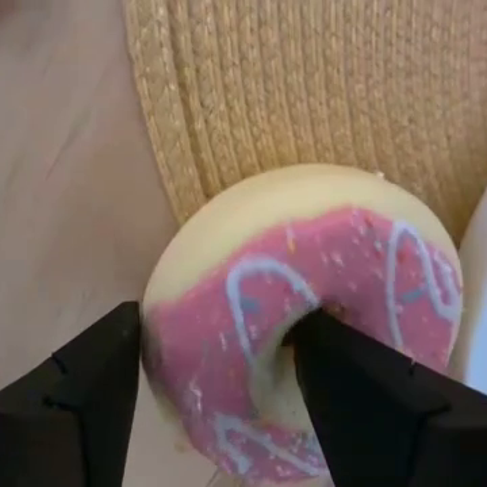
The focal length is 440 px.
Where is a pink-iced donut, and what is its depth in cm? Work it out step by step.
Position in the image: (315, 236)
Edges: (178, 421), (418, 200)
Apparent span = √((418 - 178)² + (421 - 200)²) = 326 px
Real span ≈ 7.2 cm
Depth = focal length · real span / apparent span = 440 · 7.2 / 326 = 9.7 cm
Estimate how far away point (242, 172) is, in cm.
11.4
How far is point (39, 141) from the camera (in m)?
0.103
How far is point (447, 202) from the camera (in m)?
0.125
